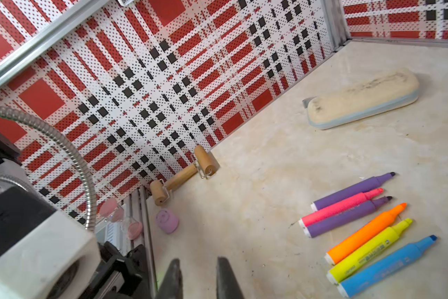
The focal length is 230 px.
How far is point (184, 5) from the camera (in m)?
0.564
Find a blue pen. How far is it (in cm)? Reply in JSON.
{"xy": [411, 252], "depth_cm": 26.6}
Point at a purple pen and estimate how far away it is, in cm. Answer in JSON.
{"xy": [369, 184], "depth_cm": 34.2}
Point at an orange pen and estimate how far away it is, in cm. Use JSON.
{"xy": [386, 217], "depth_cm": 30.3}
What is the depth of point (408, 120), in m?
0.393
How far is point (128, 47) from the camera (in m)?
0.561
